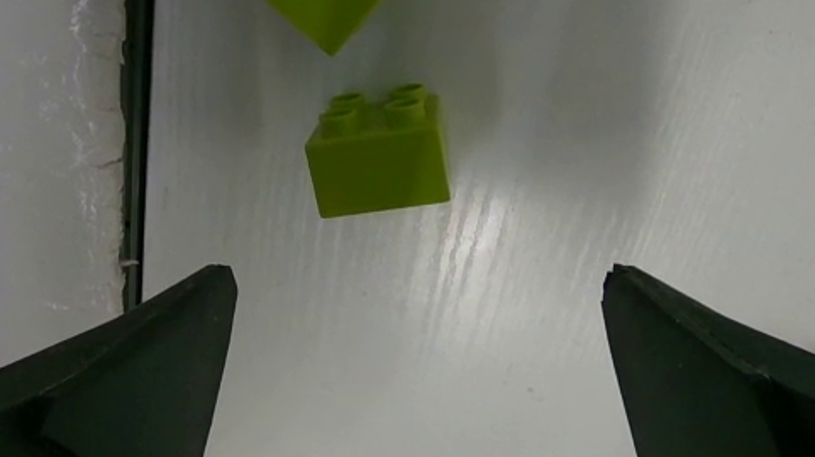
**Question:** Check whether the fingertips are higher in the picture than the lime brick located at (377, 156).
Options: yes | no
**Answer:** no

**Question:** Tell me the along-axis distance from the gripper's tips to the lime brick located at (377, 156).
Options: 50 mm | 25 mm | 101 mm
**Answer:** 25 mm

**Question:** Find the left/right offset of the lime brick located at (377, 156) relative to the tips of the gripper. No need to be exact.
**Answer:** Left 9 mm

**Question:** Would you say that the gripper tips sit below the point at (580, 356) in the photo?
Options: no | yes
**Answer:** no

